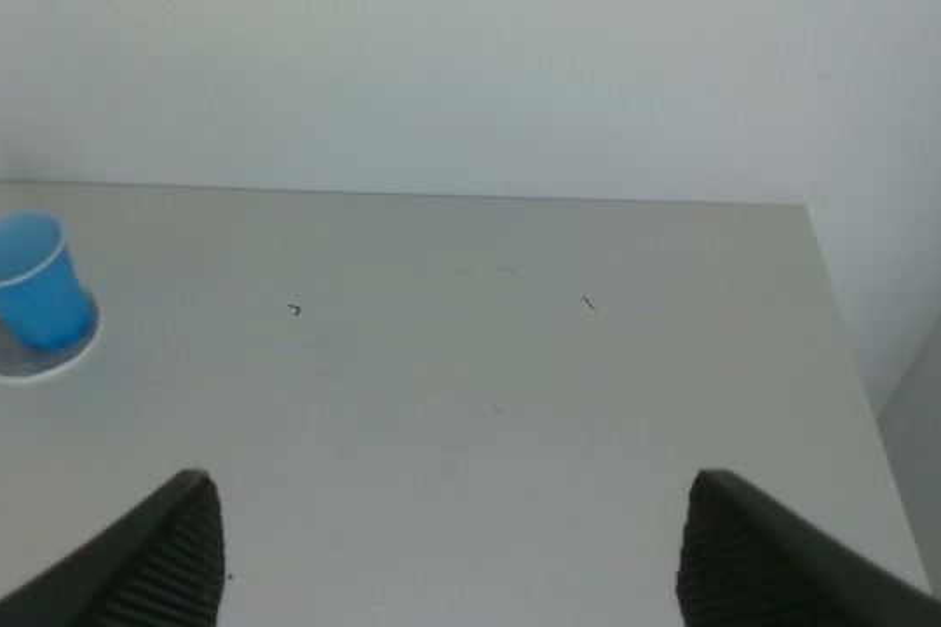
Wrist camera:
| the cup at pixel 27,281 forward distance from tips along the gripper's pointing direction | 36.1 centimetres |
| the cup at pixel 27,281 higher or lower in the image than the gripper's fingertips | higher |
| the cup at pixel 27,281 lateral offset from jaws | 24.4 centimetres left |
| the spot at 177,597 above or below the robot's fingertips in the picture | below |
